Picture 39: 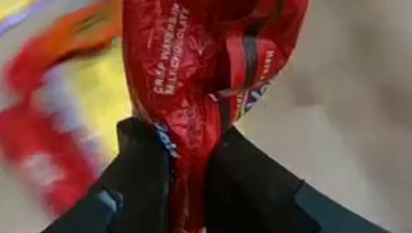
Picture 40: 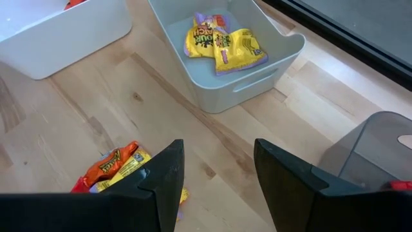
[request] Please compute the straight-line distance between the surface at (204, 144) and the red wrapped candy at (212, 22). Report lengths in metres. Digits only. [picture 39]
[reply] 0.023
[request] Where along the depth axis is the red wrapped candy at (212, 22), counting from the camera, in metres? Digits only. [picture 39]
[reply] 0.086
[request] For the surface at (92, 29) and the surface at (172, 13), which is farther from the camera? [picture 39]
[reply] surface at (92, 29)
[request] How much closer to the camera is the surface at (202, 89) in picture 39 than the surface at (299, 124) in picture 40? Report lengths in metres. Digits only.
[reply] 0.185
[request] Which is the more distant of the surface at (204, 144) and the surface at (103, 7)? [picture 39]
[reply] surface at (103, 7)
